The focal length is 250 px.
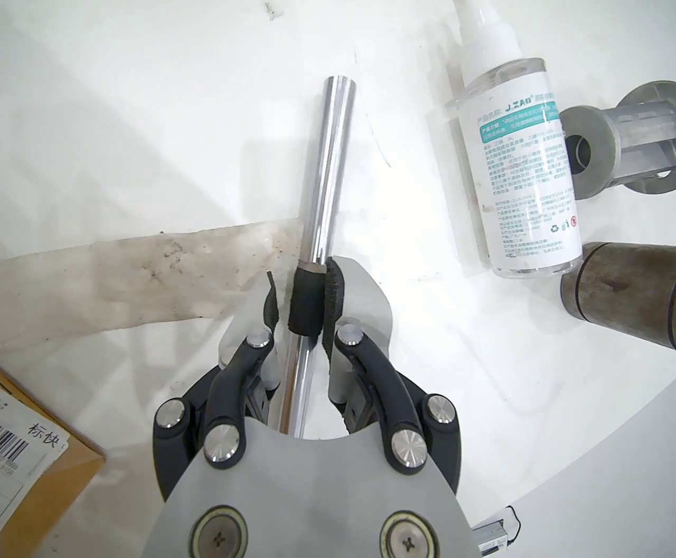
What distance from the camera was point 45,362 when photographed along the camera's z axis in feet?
0.446

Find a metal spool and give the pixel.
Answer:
(617, 154)

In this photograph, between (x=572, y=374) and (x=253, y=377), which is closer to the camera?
(x=253, y=377)

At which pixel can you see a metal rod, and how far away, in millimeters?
(328, 158), 123 millimeters

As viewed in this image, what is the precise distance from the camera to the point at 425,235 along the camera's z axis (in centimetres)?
14.2

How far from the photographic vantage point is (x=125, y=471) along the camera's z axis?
0.149 meters

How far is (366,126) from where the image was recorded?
5.20 inches

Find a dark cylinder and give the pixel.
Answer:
(623, 291)

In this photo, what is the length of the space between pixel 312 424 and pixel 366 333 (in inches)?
3.82

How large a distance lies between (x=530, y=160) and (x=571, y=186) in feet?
0.084

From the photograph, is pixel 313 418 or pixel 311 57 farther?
pixel 313 418

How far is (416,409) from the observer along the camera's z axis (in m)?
0.072

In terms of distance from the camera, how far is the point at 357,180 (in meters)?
0.136

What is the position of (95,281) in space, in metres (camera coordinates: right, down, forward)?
(-0.119, 0.005, 0.132)

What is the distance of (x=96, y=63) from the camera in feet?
0.384

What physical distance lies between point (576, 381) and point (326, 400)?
18.3 centimetres

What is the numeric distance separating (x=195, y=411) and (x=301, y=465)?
0.037 meters

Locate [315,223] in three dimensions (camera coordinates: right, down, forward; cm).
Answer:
(-0.3, -2.4, 12.8)

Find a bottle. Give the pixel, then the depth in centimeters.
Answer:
(520,169), 10.4 centimeters

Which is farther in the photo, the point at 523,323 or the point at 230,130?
the point at 523,323

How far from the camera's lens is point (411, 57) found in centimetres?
12.8
